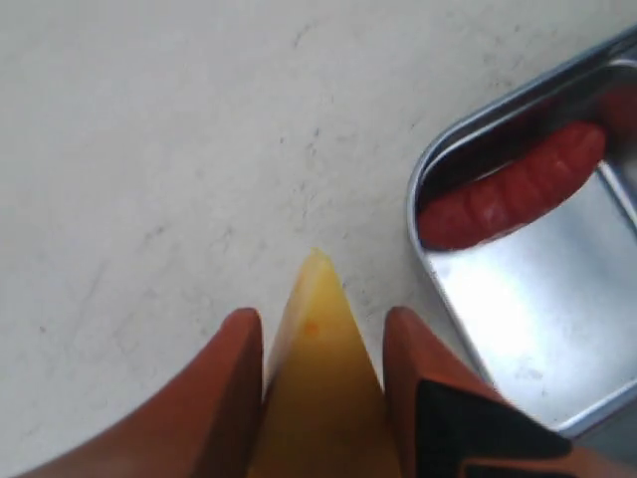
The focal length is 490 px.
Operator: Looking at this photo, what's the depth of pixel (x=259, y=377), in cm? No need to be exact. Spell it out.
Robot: Eleven centimetres
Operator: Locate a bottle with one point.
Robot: Not in frame
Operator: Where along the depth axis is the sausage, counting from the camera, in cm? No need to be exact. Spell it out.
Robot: Twenty-one centimetres
